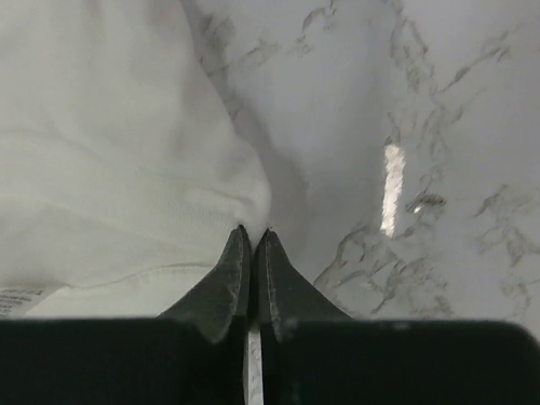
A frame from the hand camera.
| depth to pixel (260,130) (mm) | 152 |
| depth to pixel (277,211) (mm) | 158 |
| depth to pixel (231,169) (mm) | 155 |
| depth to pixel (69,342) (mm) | 33 |
